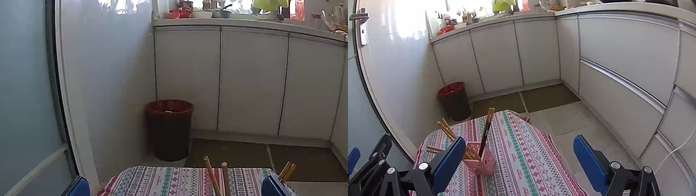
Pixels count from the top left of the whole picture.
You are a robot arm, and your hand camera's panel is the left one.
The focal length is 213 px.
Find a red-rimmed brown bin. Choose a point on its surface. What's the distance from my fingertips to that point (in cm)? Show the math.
Where the fingertips would meet: at (176, 175), depth ≈ 13.1 cm
Red-rimmed brown bin: at (169, 130), depth ≈ 112.3 cm
Forward = object depth - fingertip depth = 112.3 - 13.1 = 99.2 cm
Right of the fingertips ≈ -4.0 cm
Down from the fingertips ≈ 2.4 cm
Total distance = sqrt(forward^2 + right^2 + down^2) = sqrt(99.2^2 + (-4.0)^2 + 2.4^2) = 99.3 cm
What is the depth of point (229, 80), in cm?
121.9
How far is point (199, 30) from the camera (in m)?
1.151
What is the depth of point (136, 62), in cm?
102.7
